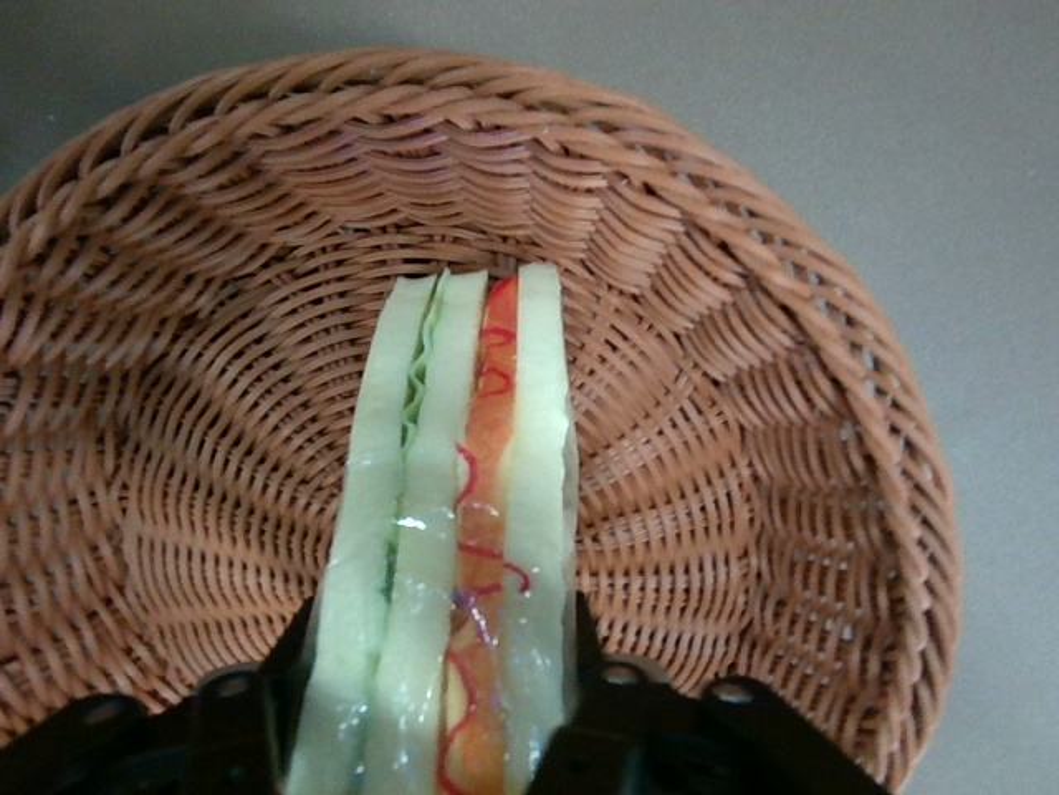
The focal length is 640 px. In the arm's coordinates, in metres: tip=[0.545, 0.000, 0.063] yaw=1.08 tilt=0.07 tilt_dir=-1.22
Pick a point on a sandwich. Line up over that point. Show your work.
Sandwich: at (455, 530)
Going straight down, the gripper lands at: (486, 611)
Offset right in the picture ≈ -0.002 m
Offset up in the picture ≈ 0.034 m
Picture right, in the arm's axes = (cos(yaw), sin(yaw)) = (cos(1.08), sin(1.08)) = (0.471, 0.882)
Picture up, in the arm's axes = (-sin(yaw), cos(yaw)) = (-0.882, 0.471)
Move = offset right * picture right + offset up * picture up = -0.002 * (0.471, 0.882) + 0.034 * (-0.882, 0.471) = (-0.031, 0.014) m
New position = tip + move = (0.545, 0.000) + (-0.031, 0.014) = (0.514, 0.014) m
Length of the move = sqrt((-0.031)^2 + 0.014^2) = 0.034 m
Lined up to begin with (within 0.02 m)? 0.034 >= 0.02, so no
